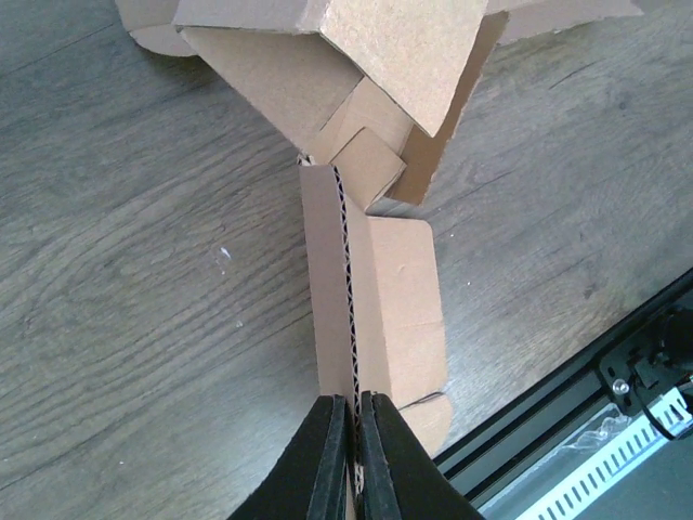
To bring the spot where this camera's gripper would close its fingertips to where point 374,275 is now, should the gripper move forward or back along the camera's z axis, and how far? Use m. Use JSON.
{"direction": "forward", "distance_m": 0.283}

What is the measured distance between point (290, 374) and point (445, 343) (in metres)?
0.15

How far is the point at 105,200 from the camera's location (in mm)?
352

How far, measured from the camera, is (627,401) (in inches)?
16.82

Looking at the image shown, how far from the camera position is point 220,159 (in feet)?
1.22

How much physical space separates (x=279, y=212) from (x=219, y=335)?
0.390ft

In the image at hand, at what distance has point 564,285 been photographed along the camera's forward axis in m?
0.43

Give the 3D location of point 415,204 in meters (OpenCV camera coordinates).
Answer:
(0.057, -0.053, 0.379)

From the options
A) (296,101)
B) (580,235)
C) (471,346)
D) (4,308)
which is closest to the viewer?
(296,101)

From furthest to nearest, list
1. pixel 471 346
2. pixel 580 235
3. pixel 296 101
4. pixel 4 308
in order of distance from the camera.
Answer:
pixel 580 235, pixel 471 346, pixel 4 308, pixel 296 101

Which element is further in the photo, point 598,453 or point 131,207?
point 598,453

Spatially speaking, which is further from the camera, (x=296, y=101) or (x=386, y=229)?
(x=386, y=229)

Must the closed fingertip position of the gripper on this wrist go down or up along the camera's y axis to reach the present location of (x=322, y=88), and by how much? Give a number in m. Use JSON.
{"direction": "up", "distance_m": 0.089}

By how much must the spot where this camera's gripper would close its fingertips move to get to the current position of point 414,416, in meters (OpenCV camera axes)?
(0.058, 0.106, 0.294)

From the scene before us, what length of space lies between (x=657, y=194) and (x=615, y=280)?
112 mm

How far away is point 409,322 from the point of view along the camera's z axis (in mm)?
388

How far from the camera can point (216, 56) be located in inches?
5.29

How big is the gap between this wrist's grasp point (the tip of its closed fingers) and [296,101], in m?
0.10

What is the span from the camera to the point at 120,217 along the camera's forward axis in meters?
0.35

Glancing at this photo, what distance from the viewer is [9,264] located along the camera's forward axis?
0.34m

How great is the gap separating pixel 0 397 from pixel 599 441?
1.777 feet

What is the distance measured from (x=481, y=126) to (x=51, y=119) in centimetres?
38.7

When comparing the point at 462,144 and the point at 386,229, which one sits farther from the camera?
the point at 462,144

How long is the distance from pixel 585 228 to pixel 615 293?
0.08 m

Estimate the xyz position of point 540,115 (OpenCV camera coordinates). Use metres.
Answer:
(0.198, -0.155, 0.439)

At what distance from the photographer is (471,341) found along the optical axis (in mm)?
410

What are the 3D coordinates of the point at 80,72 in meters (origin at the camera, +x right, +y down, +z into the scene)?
(-0.228, -0.162, 0.354)
